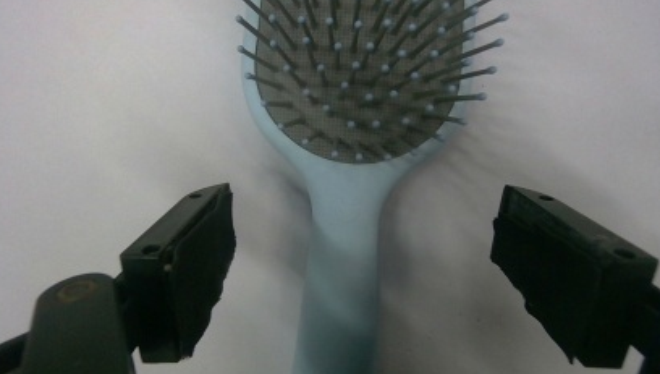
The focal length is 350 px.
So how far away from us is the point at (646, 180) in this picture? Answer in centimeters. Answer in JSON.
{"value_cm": 12.7}

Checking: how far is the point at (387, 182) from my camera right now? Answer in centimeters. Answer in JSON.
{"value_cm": 10.5}

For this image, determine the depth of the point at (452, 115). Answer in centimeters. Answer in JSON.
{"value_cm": 9.3}

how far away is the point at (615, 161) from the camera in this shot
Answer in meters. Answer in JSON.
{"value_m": 0.126}

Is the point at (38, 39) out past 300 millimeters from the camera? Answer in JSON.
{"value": false}

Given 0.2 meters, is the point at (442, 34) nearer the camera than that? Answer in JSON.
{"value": true}

